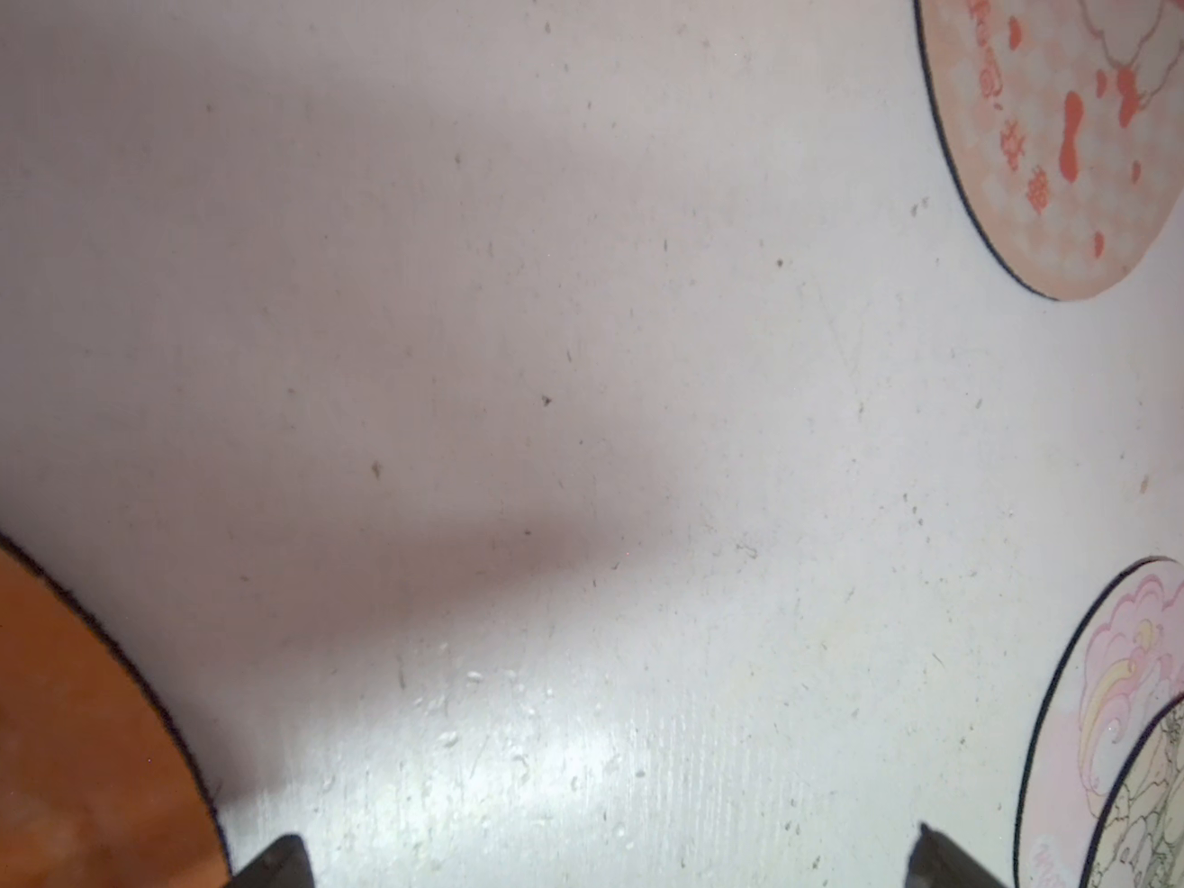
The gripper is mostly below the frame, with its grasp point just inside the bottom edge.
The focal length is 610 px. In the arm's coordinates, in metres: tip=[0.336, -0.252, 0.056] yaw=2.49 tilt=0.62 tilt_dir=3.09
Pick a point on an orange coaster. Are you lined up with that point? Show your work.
Orange coaster: pixel (1078, 90)
Where the gripper would land, going straight down: (504, 758)
Gap right in the image ≈ 0.203 m
Gap up in the image ≈ 0.170 m
Image right, in the arm's axes = (cos(yaw), sin(yaw)) = (cos(2.49), sin(2.49)) = (-0.795, 0.606)
Image up, in the arm's axes = (-sin(yaw), cos(yaw)) = (-0.606, -0.795)
Move = gap right × image right + gap up × image up = 0.203 × (-0.795, 0.606) + 0.170 × (-0.606, -0.795) = (-0.264, -0.012) m
New position = tip + move = (0.336, -0.252) + (-0.264, -0.012) = (0.072, -0.264) m
Length of the move = √((-0.264)² + (-0.012)²) = 0.264 m
Lined up (within 0.02 m)? 0.264 ≥ 0.02, so no
